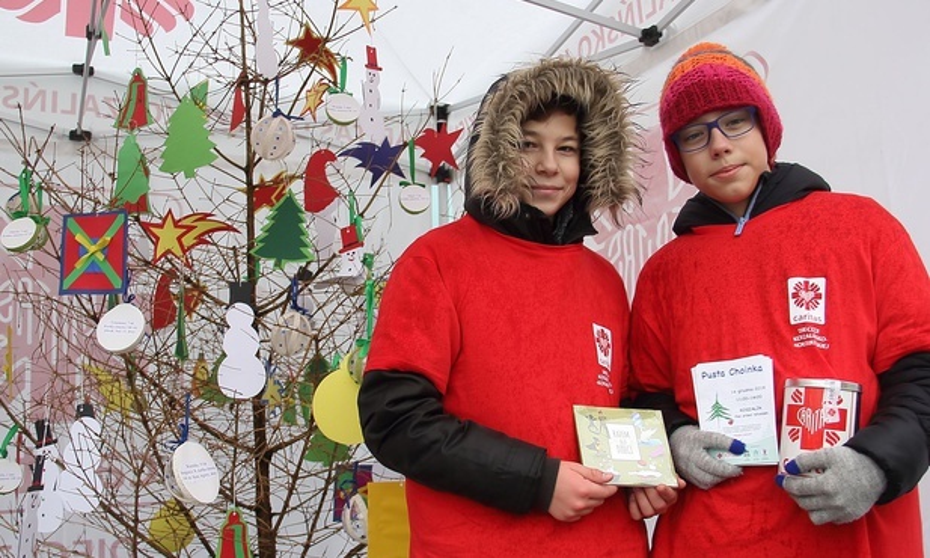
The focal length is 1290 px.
estimated width of the colorful paper ornament at (x=183, y=234) = 0.17 m
the green paper cutout at (x=187, y=141) / the paper snowman ornament at (x=241, y=356) distance = 0.45 m
the green paper cutout at (x=187, y=141) width = 0.10 m
